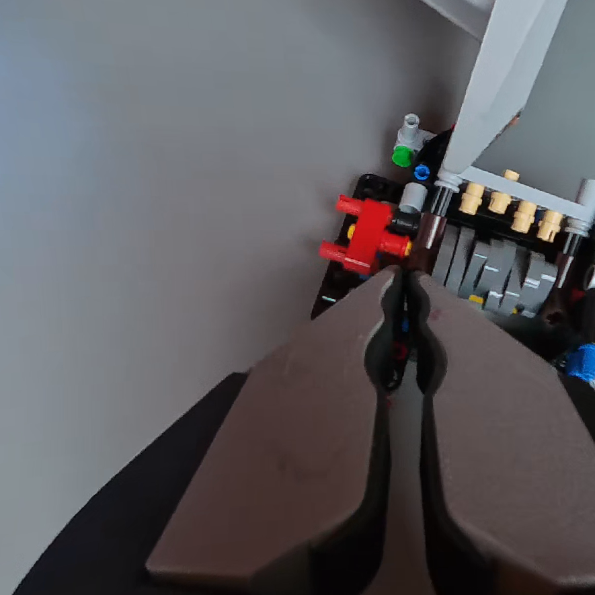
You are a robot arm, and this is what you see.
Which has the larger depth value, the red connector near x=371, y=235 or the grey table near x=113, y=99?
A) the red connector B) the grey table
B)

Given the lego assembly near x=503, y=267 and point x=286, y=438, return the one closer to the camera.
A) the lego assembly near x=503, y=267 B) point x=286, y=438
B)

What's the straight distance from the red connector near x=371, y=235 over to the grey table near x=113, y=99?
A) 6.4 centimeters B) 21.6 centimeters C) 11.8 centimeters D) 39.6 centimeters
C)

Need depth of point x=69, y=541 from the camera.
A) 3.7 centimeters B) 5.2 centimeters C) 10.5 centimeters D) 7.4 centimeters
D)

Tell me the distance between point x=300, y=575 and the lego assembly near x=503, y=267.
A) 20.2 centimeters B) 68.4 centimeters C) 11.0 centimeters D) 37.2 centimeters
C)

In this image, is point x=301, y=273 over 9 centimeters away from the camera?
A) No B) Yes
B)

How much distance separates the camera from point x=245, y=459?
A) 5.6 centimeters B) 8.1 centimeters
B)

